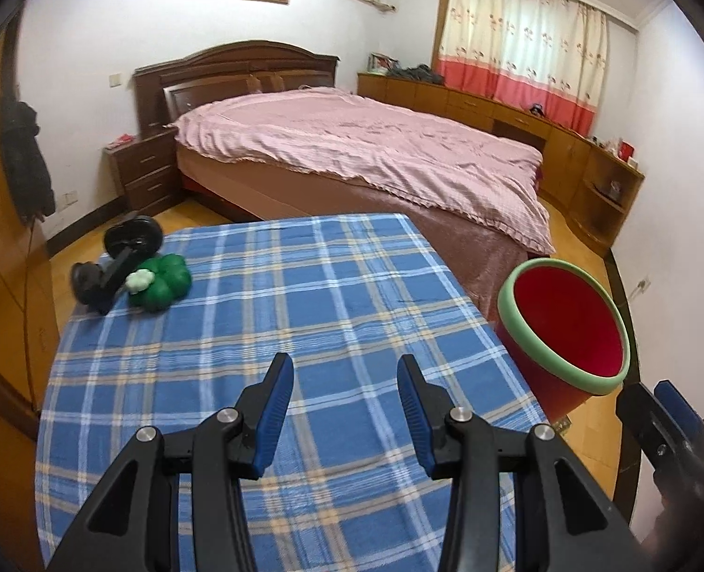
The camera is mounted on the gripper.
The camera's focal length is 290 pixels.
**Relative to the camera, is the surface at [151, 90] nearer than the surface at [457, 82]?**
yes

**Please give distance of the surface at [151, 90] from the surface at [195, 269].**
Straight line: 1.92 m.

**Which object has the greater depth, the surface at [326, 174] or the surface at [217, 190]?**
Looks like the surface at [217, 190].

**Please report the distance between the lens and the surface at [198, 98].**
It's roughly 1.50 m from the lens.

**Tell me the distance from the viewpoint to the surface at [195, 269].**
About 0.36 m from the camera.

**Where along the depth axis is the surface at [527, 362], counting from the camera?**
About 0.30 m from the camera.

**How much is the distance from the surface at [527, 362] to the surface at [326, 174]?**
Looks like 0.85 m.

